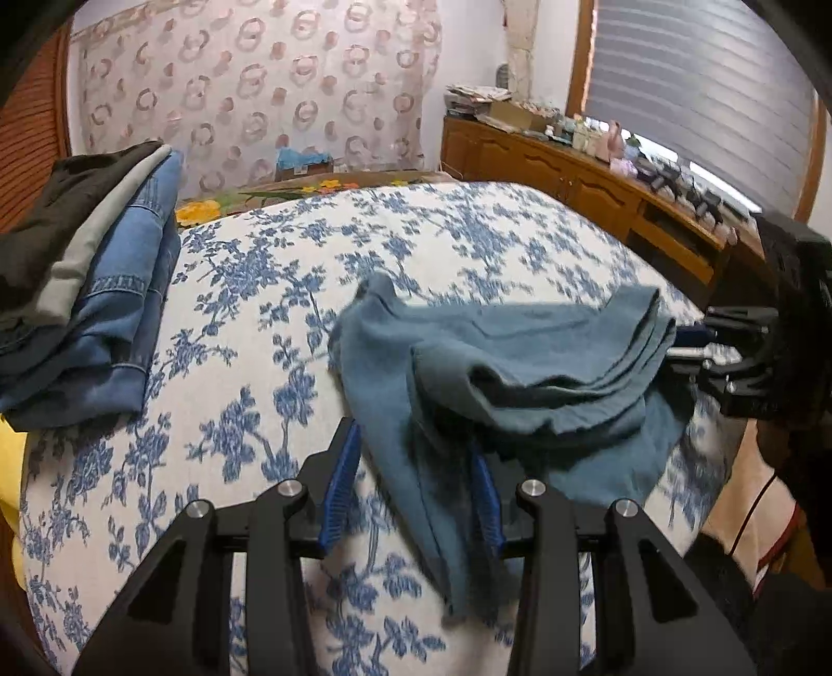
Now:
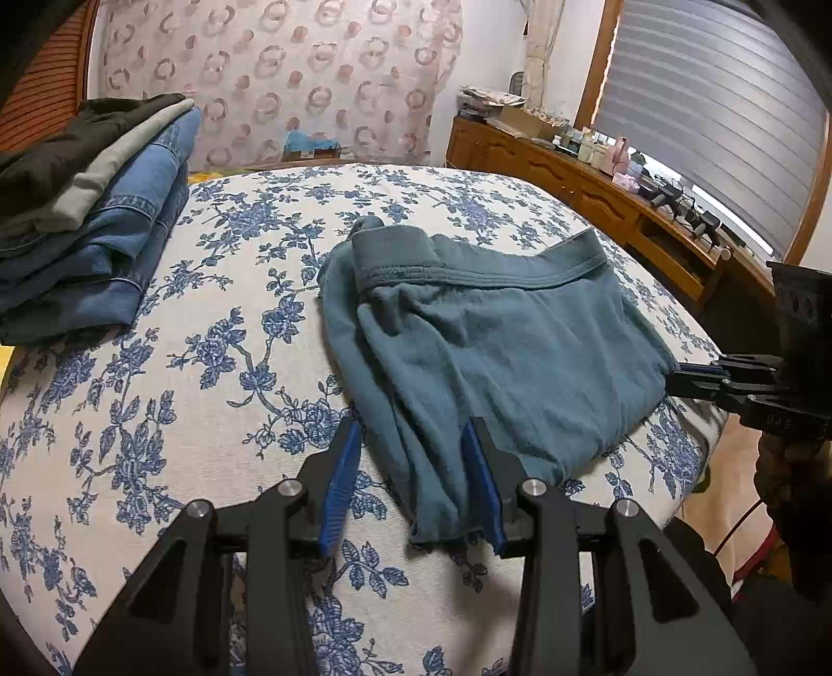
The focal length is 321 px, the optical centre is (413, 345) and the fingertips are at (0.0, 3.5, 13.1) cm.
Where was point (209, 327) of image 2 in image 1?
[222, 411]
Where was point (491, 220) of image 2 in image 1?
[497, 242]
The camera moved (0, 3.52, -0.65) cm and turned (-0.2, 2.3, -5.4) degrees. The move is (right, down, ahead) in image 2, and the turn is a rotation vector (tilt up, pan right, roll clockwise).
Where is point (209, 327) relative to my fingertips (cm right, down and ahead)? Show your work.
Same point in image 1: (222, 411)
Lens distortion: too large to triangulate
Depth by eye: about 15.1 cm
Right of the camera: about -11.3 cm
Down from the camera: about -1.0 cm
Offset = (right, down, depth) - fingertips = (-11.3, -1.0, 15.1) - (0.0, 3.5, 13.1) = (-11.3, -4.5, 2.0) cm
Between the fingers? no
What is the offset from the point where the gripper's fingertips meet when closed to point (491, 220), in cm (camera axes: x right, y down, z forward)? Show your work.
Same point in image 1: (497, 242)
Lens distortion: too large to triangulate
Depth by eye: about 31.1 cm
Right of the camera: about 8.2 cm
Down from the camera: about -13.1 cm
Offset = (right, down, depth) - fingertips = (8.2, -13.1, 31.1) - (0.0, 3.5, 13.1) = (8.2, -16.6, 18.0) cm
Between the fingers? no
